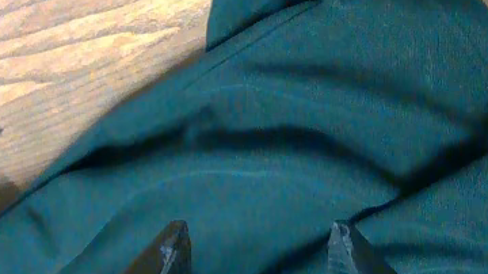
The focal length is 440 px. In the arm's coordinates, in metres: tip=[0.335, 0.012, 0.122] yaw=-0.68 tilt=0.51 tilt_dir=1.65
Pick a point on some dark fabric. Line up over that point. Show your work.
Dark fabric: pixel (362, 110)
Going straight down, the gripper lands at: (356, 149)
Gap right in the image ≈ 0.003 m
Gap up in the image ≈ 0.020 m
Image right, in the arm's axes = (cos(yaw), sin(yaw)) = (cos(-0.68), sin(-0.68)) = (0.778, -0.629)
Image up, in the arm's axes = (-sin(yaw), cos(yaw)) = (0.629, 0.778)
Move = gap right · image right + gap up · image up = 0.003 · (0.778, -0.629) + 0.020 · (0.629, 0.778) = (0.015, 0.014) m
New position = tip + move = (0.335, 0.012) + (0.015, 0.014) = (0.350, 0.026) m
Length of the move = √(0.015² + 0.014²) = 0.021 m
Already lined up (within 0.02 m)? 0.021 ≥ 0.02, so no
